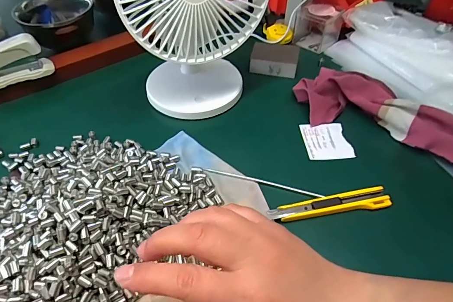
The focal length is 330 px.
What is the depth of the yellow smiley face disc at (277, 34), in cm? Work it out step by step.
Edge pixels: (263, 28), (293, 36)
True size ≈ 5.4 cm
Apparent size = √((293 - 263)² + (36 - 28)²) = 31 px
Depth = focal length × true size / apparent size = 330 × 5.4 / 31 = 57.5 cm
